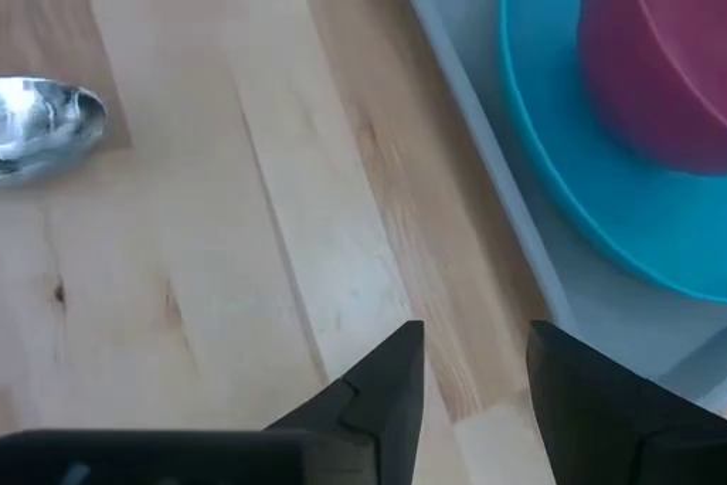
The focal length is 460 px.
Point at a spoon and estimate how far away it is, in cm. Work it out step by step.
Location: (41, 115)
Endpoints: (41, 78), (41, 176)
Apparent size = 176 − 78 = 98 px
Physical size ≈ 3.3 cm
Depth = focal length × physical size ÷ apparent size = 460 × 3.3 ÷ 98 = 15.5 cm
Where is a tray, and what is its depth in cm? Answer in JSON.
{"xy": [693, 345], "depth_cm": 26.9}
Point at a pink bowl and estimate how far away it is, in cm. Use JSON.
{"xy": [724, 78], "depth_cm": 27.2}
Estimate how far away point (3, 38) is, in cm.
17.1
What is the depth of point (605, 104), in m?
0.232
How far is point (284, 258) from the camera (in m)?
0.193
